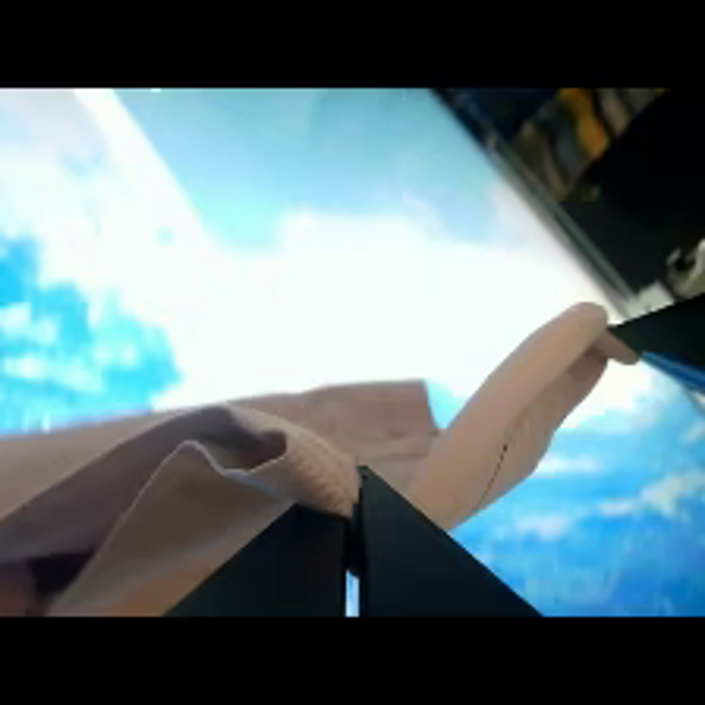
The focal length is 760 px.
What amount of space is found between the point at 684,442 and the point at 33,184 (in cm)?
72.1

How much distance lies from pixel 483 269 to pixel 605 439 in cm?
23.3

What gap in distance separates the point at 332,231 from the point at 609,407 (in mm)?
355

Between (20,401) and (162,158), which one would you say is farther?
(162,158)

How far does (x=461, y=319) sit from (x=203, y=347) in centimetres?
30.6

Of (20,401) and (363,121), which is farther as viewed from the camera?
(363,121)

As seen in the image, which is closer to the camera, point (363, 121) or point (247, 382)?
point (247, 382)

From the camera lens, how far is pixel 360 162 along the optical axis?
86.2 centimetres

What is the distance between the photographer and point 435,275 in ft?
2.703

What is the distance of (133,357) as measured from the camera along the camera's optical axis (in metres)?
0.556

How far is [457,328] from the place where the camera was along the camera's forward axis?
2.554 ft

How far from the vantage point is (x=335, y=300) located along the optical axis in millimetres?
728

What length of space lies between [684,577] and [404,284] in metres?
0.391

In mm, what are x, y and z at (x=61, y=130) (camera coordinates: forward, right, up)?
(650, -230, 202)

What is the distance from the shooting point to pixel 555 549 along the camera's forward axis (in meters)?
0.654

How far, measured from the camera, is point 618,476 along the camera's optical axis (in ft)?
2.479

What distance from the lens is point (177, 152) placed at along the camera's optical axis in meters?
0.712

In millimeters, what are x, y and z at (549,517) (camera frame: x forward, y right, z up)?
(672, 196, -136)

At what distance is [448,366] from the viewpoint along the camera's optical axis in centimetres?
73.7

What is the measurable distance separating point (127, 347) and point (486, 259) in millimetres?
483

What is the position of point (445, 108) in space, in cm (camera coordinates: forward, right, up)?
(105.0, 16.2, 35.7)
